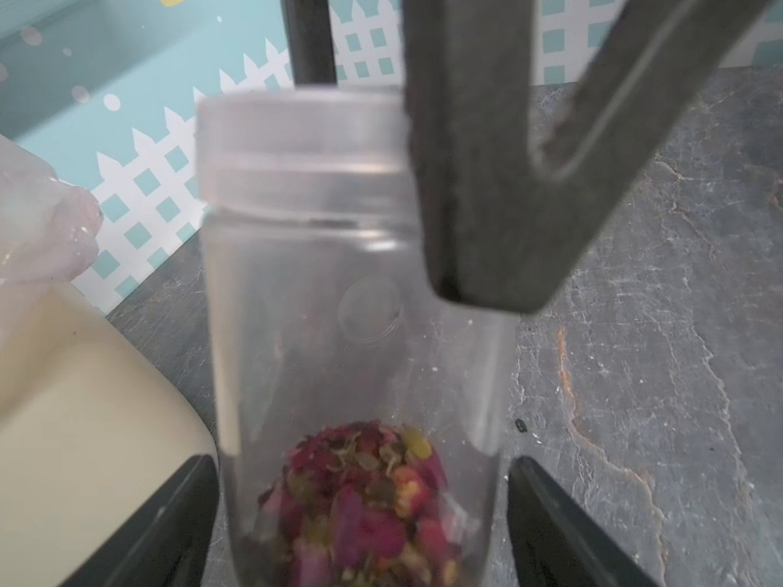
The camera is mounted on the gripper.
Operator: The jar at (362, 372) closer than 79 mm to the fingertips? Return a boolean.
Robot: True
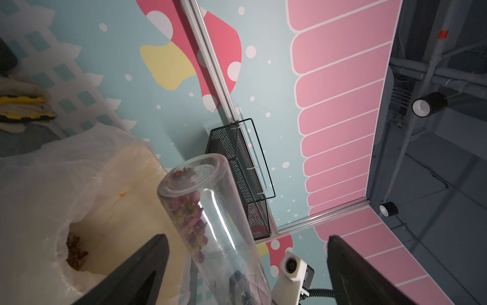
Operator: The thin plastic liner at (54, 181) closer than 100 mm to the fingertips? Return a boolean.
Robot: False
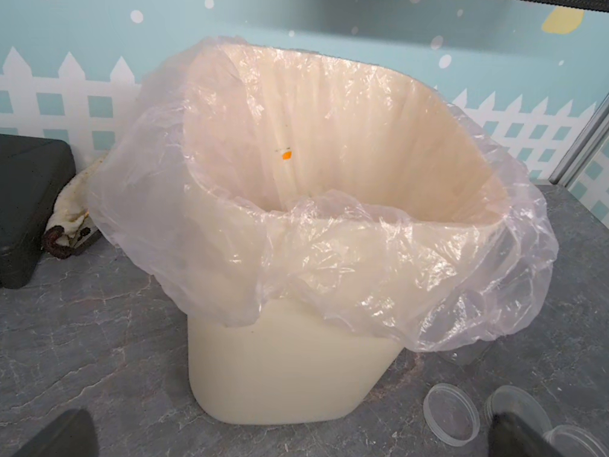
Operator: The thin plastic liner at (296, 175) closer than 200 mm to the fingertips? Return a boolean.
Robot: False
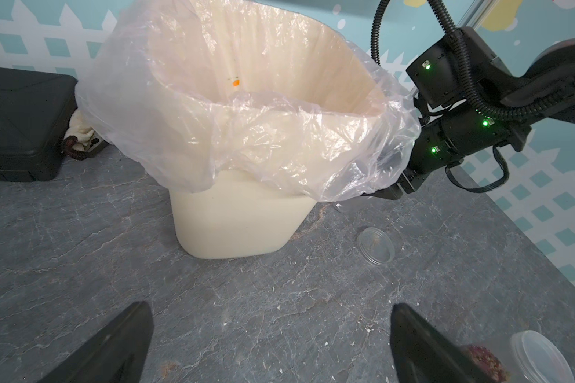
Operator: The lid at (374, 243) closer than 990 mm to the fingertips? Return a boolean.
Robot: True
